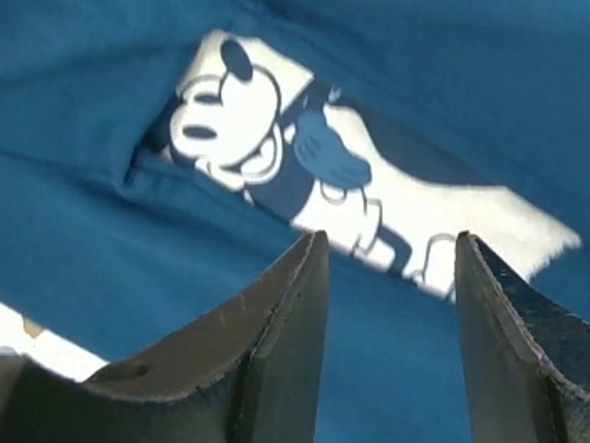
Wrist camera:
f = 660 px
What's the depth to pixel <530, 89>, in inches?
7.6
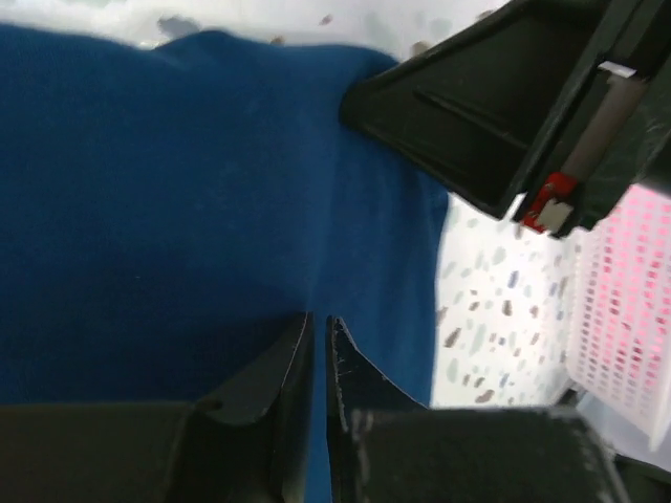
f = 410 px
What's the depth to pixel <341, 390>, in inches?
3.2
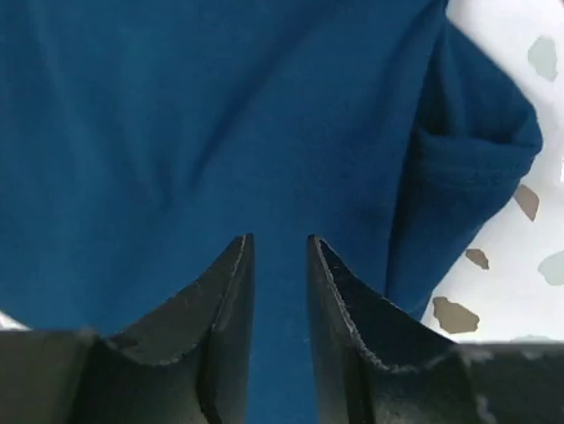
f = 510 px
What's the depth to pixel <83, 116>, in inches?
7.9
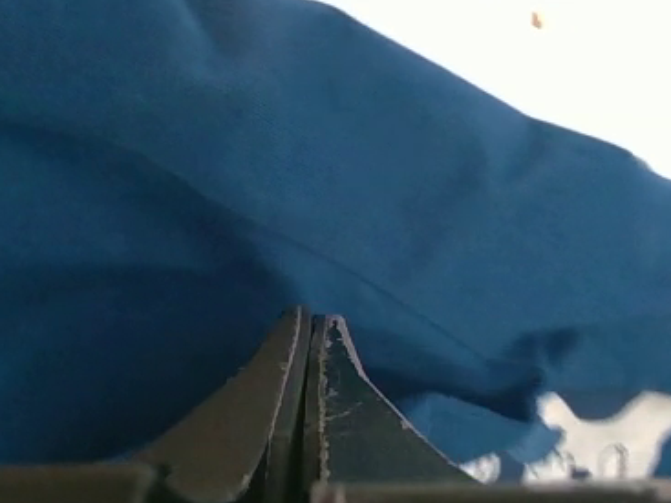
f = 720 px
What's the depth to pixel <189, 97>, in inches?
5.7
